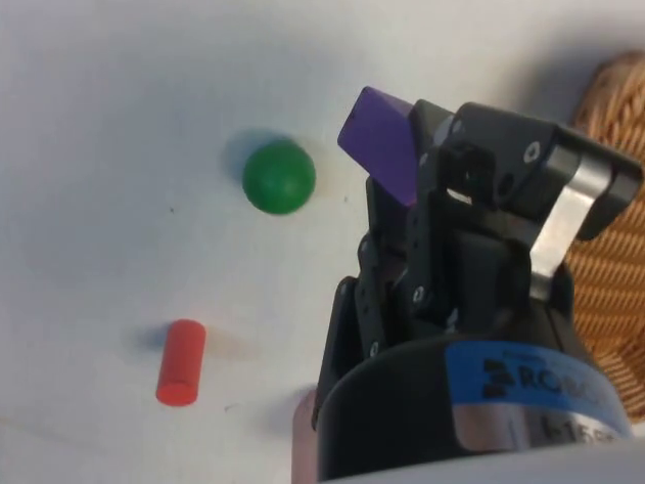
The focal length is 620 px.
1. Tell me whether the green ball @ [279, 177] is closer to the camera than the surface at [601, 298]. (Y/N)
Y
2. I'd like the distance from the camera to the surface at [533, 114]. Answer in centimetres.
Its depth is about 37.2 cm.
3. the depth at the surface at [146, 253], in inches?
Somewhere near 16.9 in.
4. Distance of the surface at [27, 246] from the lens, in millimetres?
About 422 mm.
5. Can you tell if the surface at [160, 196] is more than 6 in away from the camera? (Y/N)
Y
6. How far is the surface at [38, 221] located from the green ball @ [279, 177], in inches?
The distance is about 6.8 in.
